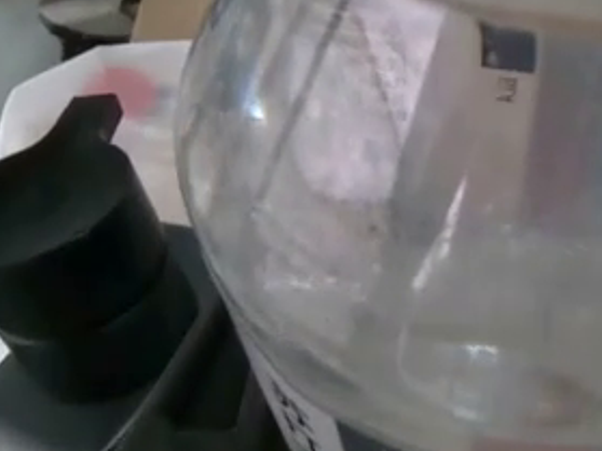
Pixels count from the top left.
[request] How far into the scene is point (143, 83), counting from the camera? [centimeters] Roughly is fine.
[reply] I'd say 26 centimeters.
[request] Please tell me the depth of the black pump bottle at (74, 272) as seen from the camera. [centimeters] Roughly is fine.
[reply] Maybe 12 centimeters.
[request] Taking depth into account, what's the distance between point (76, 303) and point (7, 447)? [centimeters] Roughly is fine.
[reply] They're about 3 centimeters apart.
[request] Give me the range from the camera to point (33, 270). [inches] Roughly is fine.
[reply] I'd say 5 inches.
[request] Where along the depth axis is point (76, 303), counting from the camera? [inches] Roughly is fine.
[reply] Roughly 5 inches.
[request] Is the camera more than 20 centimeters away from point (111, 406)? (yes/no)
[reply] no
